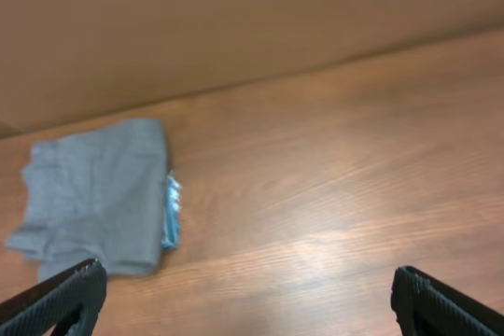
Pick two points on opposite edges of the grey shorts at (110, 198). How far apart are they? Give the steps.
Physical span ≈ 24.1 cm
Edges: (27, 203), (164, 195)
Span in the image = sqrt((164 - 27)^2 + (203 - 195)^2) = 137 px
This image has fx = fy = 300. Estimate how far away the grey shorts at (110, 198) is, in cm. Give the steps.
Depth = focal length * physical span / span in the image = 300 * 24.1 / 137 = 52.8 cm
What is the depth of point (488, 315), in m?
0.06
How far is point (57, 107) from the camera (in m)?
0.66
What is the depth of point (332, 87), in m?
0.68
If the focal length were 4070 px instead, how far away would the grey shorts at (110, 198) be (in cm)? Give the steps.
Depth = focal length * physical span / span in the image = 4070 * 24.1 / 137 = 716.0 cm
